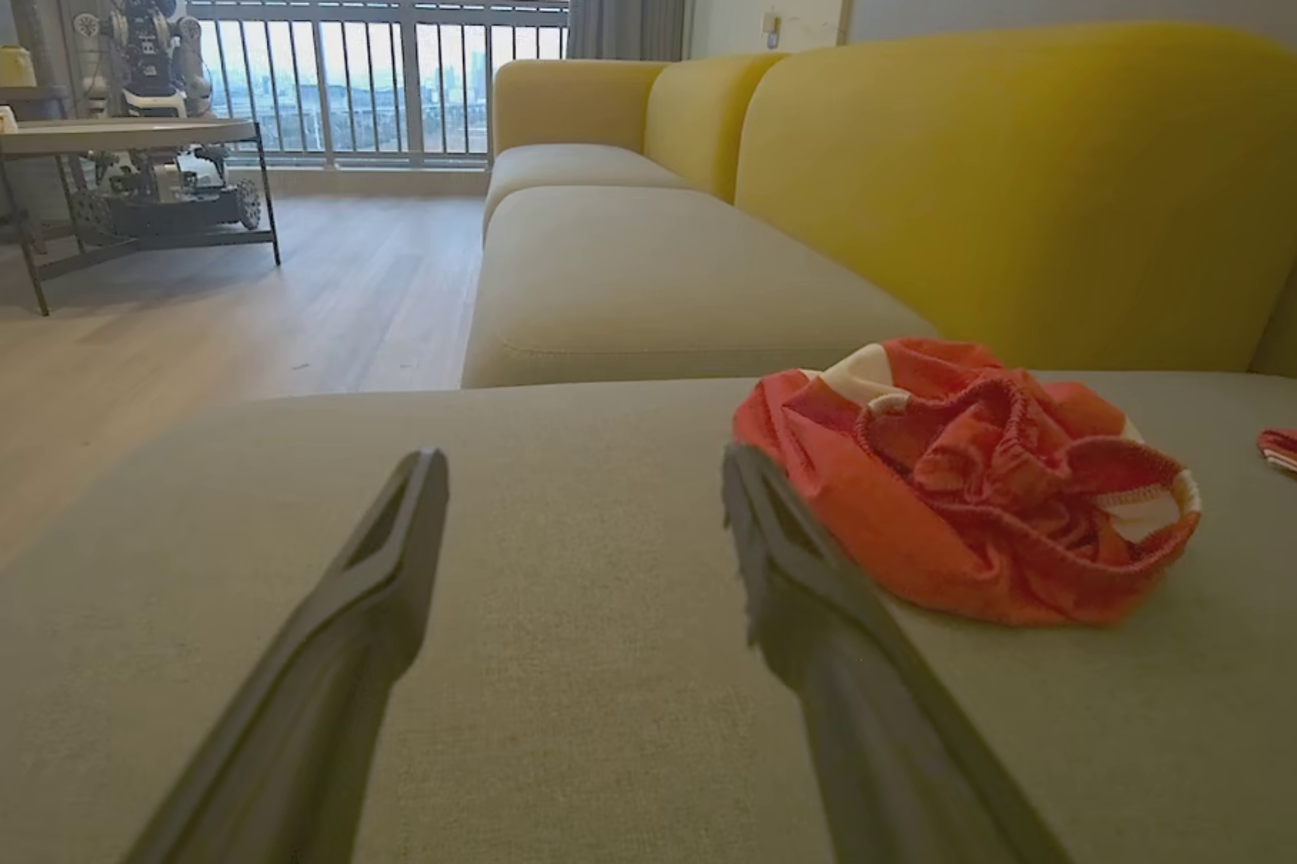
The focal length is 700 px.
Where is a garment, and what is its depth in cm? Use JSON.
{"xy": [983, 481], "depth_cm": 30.7}
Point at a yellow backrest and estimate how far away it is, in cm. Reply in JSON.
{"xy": [1053, 174], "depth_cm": 71.6}
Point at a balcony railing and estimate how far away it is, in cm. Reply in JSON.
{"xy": [360, 72], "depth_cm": 377.4}
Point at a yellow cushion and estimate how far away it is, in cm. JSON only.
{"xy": [703, 89], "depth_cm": 199.8}
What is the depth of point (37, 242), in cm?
247.1
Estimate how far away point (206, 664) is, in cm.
28.4
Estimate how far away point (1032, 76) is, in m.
0.759
